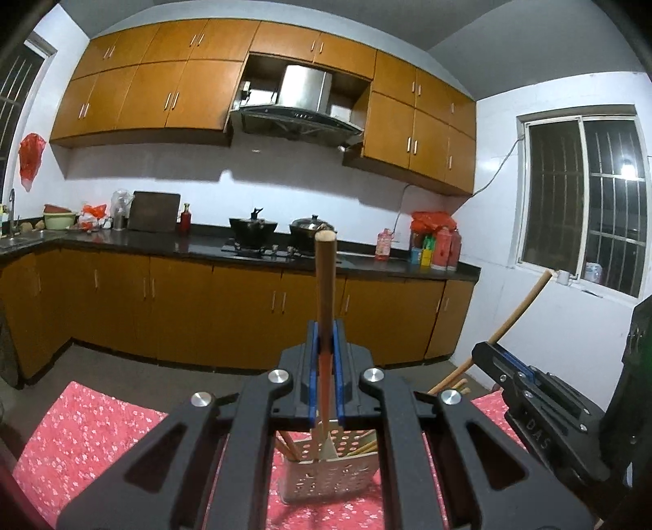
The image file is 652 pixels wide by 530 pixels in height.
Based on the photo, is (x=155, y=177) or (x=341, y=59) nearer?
(x=341, y=59)

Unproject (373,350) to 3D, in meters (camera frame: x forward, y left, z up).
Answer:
(1.647, -0.335, -0.585)

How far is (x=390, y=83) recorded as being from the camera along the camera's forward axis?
58.23 inches

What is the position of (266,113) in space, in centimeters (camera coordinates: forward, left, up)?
(127.0, 34.9, 91.0)

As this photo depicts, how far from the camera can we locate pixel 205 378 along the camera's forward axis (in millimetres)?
1296

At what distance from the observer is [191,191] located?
63.72 inches

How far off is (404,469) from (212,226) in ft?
6.195

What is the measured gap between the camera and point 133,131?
1129 mm

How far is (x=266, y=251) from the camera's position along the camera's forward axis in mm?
1468

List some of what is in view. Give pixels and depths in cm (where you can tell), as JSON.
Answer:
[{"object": "wooden chopstick", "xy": [325, 277], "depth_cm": 8.9}, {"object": "red floral cloth", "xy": [82, 428]}, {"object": "beige perforated utensil holder", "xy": [326, 473], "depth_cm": 22.6}]

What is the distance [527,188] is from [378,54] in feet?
5.136

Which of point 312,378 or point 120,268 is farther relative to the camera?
point 120,268

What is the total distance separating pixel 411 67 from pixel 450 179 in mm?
1025

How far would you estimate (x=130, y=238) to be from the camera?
1233mm

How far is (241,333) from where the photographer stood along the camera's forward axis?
1.359 meters

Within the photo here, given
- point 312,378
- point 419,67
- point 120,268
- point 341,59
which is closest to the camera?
point 312,378

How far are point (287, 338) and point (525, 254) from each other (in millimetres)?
1850

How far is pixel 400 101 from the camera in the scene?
5.030 feet
